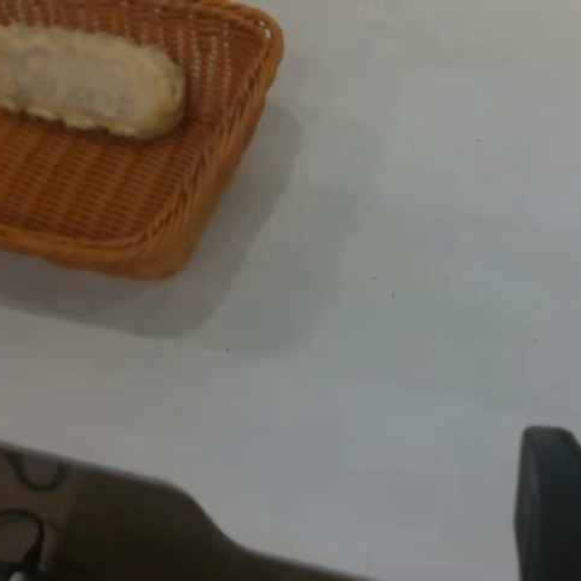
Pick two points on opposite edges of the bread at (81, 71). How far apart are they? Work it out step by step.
True size ≈ 6.4 cm
Edge pixels: (72, 127), (88, 33)
Size in the image = √((88 − 72)² + (127 − 33)²) = 95 px
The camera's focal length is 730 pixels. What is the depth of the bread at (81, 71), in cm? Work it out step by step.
Depth = focal length × true size ÷ size in the image = 730 × 6.4 ÷ 95 = 49.2 cm
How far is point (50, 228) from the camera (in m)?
0.485
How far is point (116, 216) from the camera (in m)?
0.489
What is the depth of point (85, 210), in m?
0.492
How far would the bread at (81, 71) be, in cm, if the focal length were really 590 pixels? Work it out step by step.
Depth = focal length × true size ÷ size in the image = 590 × 6.4 ÷ 95 = 39.7 cm
